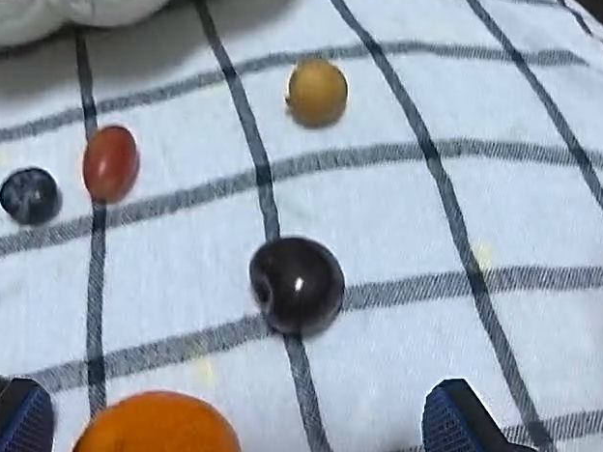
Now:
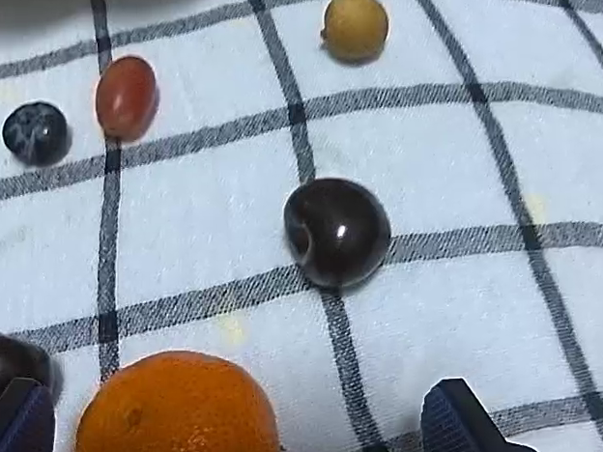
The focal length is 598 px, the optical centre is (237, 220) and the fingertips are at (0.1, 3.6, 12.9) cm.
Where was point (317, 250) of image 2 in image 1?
[277, 301]
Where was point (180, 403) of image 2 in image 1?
[157, 433]
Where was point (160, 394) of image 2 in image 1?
[141, 426]
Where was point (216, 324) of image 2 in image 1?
[192, 367]
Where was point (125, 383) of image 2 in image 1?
[110, 418]
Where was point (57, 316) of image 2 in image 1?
[51, 360]
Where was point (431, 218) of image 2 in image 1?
[384, 268]
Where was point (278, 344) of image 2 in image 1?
[246, 384]
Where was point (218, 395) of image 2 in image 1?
[191, 427]
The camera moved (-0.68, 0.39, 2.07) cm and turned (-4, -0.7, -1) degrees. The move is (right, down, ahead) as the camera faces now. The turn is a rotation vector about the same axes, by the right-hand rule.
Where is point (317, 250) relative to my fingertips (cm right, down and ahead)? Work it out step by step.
In image 1: (277, 301)
Lens distortion: small
Without the rotation = (277, 301) rotated by (4, 0.7, 1) degrees = (283, 260)
Shift in x = 283 - 317 = -34 px
Pixels from centre = 283 - 237 = 46 px
Depth = (focal length × move right - pixels from centre × move ahead) / shift = (598 × (-0.68) - 46 × 2.07) / (-34) = (-406.64 - 95.22) / (-34) = -501.86 / (-34) = 14.8 cm
Right of the camera = (x - centre x) × depth / focal length = (317 - 237) × 14.8 / 598 = 2.0 cm
Down from the camera = (y - centre y) × depth / focal length = (250 - 220) × 14.8 / 598 = 0.7 cm
Offset = (right, down, depth) - fingertips = (2.0, 0.7, 14.8) - (0.1, 3.6, 12.9) = (1.9, -2.9, 1.9) cm
Would closing now pinch that exact spot? no
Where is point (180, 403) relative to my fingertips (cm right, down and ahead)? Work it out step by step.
In image 1: (157, 433)
Lens distortion: too large to triangulate
Estimated depth ≈ 11.4 cm
Right of the camera = (x - centre x) × depth / focal length = (180 - 237) × 11.4 / 598 = -1.1 cm
Down from the camera = (y - centre y) × depth / focal length = (403 - 220) × 11.4 / 598 = 3.5 cm
Offset = (right, down, depth) - fingertips = (-1.1, 3.5, 11.4) - (0.1, 3.6, 12.9) = (-1.2, -0.1, -1.5) cm
Would closing now pinch that exact spot? yes
